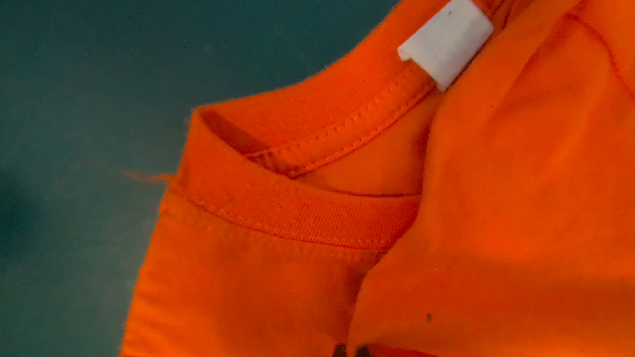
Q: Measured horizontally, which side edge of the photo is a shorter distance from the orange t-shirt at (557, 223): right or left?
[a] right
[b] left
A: [a] right
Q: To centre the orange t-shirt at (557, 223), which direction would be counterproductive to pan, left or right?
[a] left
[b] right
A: [a] left
